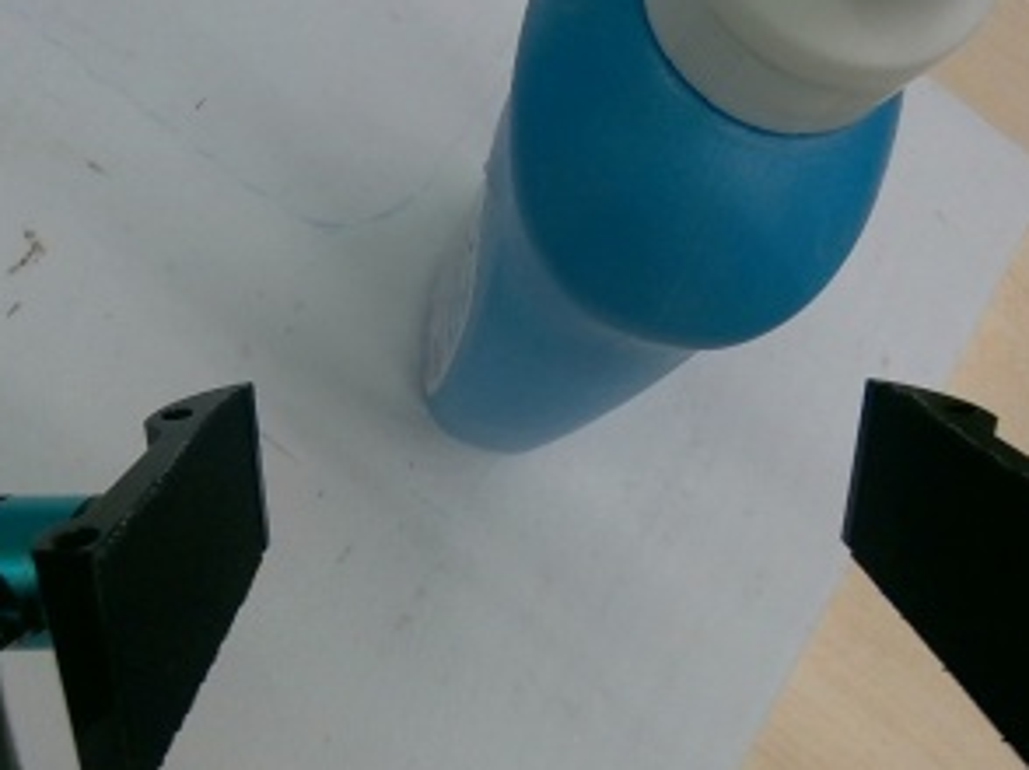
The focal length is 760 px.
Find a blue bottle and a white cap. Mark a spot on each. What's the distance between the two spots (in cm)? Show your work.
Blue bottle: at (645, 222), depth ≈ 9.2 cm
White cap: at (820, 29), depth ≈ 7.1 cm
Difference across the image ≈ 1.8 cm
Depth difference = 9.2 - 7.1 = 2.1 cm
Straight-line distance = sqrt(difference across the image^2 + depth difference^2) = sqrt(1.8^2 + 2.1^2) = 2.8 cm
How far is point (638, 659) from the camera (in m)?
0.246
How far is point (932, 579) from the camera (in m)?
0.089
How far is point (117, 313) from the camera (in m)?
0.238
